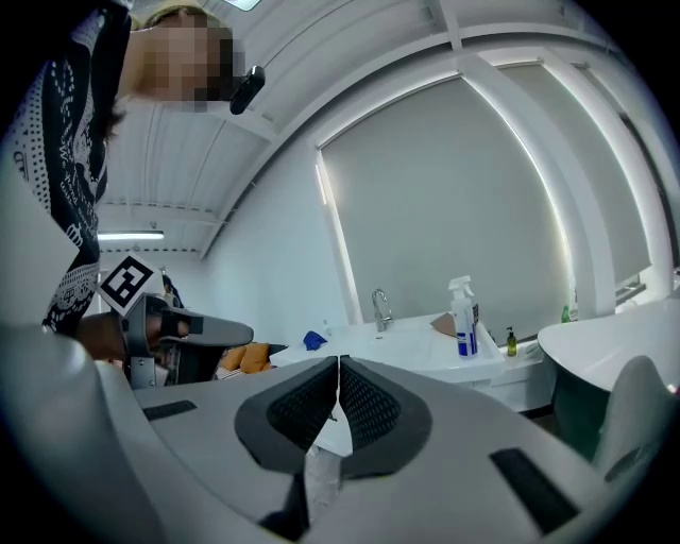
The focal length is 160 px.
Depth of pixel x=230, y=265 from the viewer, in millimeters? 2364 mm
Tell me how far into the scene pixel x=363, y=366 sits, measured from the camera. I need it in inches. 3.5 in
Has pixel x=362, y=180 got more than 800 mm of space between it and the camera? Yes
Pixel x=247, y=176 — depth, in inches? 66.8 in
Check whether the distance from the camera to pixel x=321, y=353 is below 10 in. No
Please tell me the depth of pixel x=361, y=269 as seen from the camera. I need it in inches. 48.9 in
